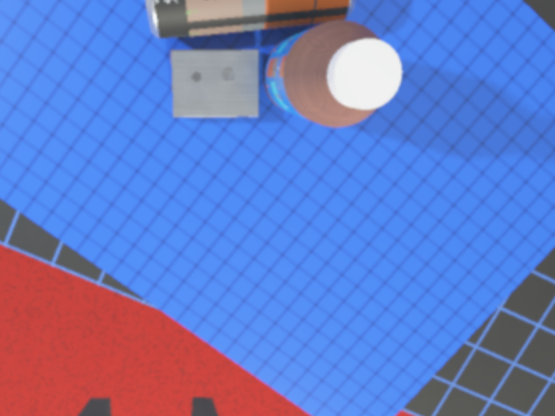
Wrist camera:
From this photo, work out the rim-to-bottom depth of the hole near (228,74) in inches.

~0.2 in

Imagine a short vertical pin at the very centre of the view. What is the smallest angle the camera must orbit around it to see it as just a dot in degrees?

~15°

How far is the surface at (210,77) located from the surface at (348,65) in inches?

~6.3 in

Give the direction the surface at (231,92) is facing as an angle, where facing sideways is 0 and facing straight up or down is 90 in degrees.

~90°

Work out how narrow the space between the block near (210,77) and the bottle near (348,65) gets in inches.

~0.2 in

